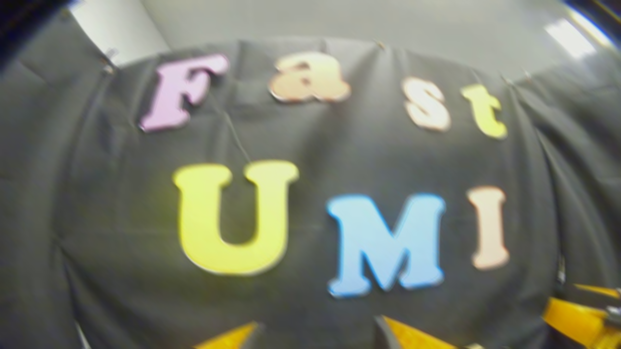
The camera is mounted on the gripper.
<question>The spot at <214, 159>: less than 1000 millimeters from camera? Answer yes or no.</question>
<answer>Yes</answer>
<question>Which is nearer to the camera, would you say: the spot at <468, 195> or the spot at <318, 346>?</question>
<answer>spot at <318, 346></answer>
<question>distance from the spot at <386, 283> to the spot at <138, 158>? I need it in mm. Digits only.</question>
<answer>944</answer>
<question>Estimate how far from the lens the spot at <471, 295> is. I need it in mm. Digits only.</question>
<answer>626</answer>
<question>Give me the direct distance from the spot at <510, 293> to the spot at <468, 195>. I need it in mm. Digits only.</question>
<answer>524</answer>
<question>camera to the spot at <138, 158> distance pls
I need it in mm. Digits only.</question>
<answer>694</answer>
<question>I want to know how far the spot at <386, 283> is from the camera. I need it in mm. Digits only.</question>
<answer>639</answer>
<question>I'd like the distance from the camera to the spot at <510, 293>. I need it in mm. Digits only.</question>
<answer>625</answer>
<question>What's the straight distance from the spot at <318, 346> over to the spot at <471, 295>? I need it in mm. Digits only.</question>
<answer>579</answer>
